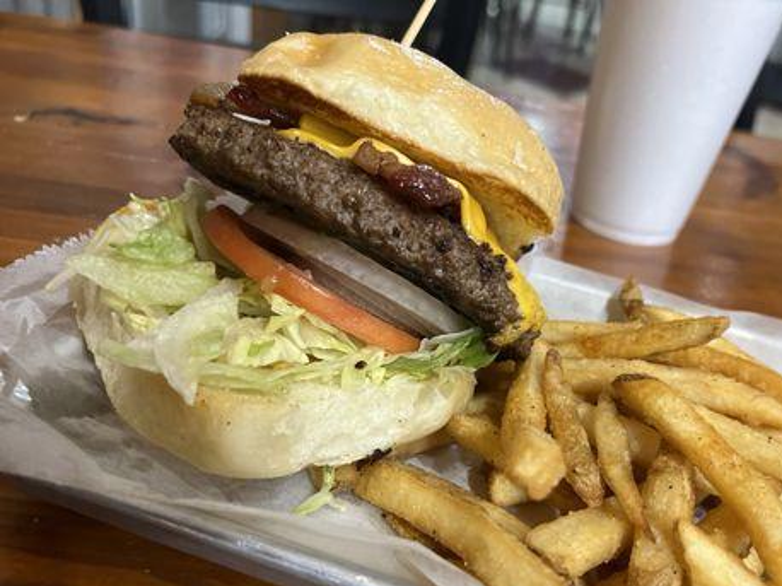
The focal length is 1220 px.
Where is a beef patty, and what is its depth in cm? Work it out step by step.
Location: (349, 210)
Edge pixels: (185, 115), (519, 313)
Span in pixels = √((519 - 185)² + (313 - 115)²) = 388 px
Actual span ≈ 10.6 cm
Depth = focal length · actual span / span in pixels = 1220 · 10.6 / 388 = 33.3 cm
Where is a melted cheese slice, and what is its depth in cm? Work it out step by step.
Location: (470, 217)
Edge pixels: (306, 115), (545, 316)
Span in pixels = √((545 - 306)² + (316 - 115)²) = 312 px
Actual span ≈ 8.8 cm
Depth = focal length · actual span / span in pixels = 1220 · 8.8 / 312 = 34.4 cm
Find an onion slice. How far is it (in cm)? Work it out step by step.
Location: (355, 275)
Edge pixels: (246, 212), (466, 328)
Span in pixels = √((466 - 246)² + (328 - 212)²) = 249 px
Actual span ≈ 7.0 cm
Depth = focal length · actual span / span in pixels = 1220 · 7.0 / 249 = 34.3 cm
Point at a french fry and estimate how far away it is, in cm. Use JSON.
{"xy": [478, 547], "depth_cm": 30.5}
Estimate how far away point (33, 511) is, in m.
0.320
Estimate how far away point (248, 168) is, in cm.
33.3
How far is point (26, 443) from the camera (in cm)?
31.4
